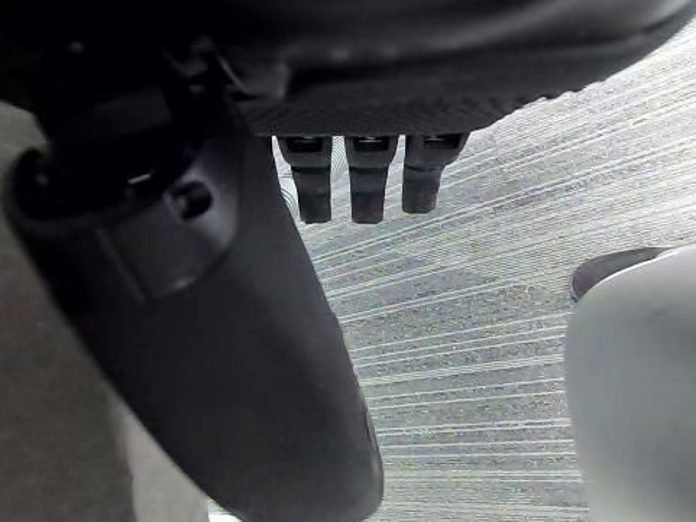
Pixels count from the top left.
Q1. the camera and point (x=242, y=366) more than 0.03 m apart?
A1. Yes

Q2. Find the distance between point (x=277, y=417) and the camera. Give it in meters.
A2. 0.067

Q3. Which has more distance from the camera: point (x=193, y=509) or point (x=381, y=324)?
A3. point (x=381, y=324)

